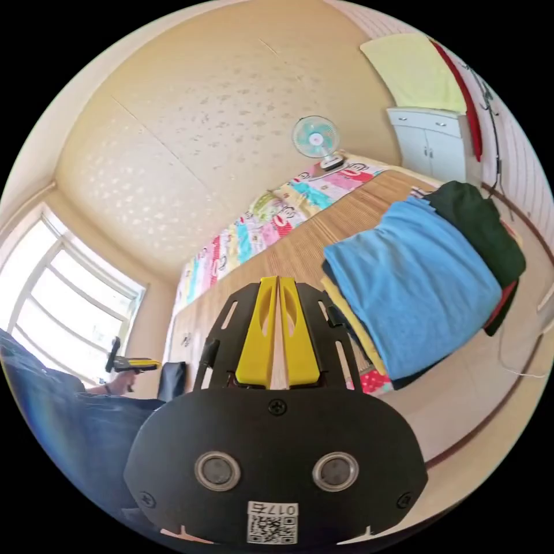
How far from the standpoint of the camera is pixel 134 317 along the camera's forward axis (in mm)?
1441

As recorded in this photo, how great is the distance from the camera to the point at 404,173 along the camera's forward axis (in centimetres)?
70.2

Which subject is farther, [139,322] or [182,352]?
[139,322]

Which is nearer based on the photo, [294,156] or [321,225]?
[321,225]

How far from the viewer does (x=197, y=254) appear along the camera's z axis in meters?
1.929

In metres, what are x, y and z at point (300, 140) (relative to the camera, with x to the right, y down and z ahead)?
(0.186, -1.170, 1.012)

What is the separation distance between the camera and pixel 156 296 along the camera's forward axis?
6.051 ft

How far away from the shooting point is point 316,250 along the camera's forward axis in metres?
0.826

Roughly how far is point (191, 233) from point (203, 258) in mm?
360

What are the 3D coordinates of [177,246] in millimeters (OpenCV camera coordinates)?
(-1283, -473, 1792)

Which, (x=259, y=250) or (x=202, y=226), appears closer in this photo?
(x=259, y=250)

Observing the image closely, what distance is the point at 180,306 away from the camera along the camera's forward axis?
1.458 m

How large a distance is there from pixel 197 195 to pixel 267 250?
109.6 centimetres

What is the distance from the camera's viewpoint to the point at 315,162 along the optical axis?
1.399 meters

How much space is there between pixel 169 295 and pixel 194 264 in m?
0.746

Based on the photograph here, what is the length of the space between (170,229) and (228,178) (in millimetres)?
912

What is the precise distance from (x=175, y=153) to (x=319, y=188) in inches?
55.57

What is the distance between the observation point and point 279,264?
0.941 meters

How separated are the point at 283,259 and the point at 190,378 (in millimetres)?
974

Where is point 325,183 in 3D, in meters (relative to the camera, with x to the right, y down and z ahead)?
(0.379, -0.795, 1.119)

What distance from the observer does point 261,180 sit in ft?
4.824
